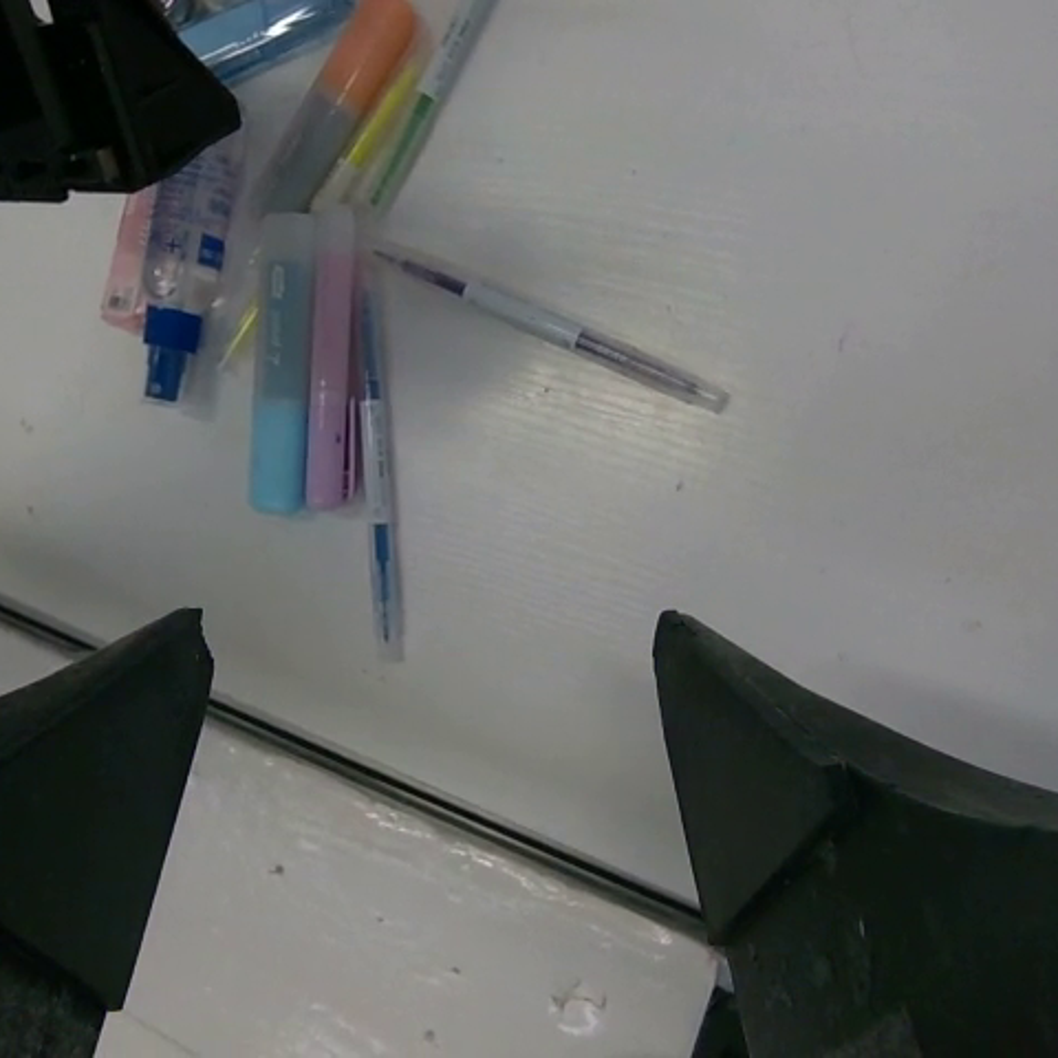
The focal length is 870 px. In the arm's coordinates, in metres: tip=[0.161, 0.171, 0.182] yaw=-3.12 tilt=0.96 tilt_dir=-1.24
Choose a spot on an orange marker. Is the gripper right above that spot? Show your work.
Orange marker: at (378, 38)
Spot straight below the gripper: (643, 588)
Error right in the image ≈ -0.095 m
Error up in the image ≈ 0.208 m
Image right, in the arm's axes = (cos(yaw), sin(yaw)) = (cos(-3.12), sin(-3.12)) = (-1.000, -0.022)
Image up, in the arm's axes = (-sin(yaw), cos(yaw)) = (0.022, -1.000)
Move = error right · image right + error up · image up = -0.095 · (-1.000, -0.022) + 0.208 · (0.022, -1.000) = (0.100, -0.206) m
Goal = tip + move = (0.161, 0.171) + (0.100, -0.206) = (0.261, -0.035) m
Distance to move = √(0.100² + (-0.206)²) = 0.229 m
Lined up (within 0.02 m)? 0.229 ≥ 0.02, so no
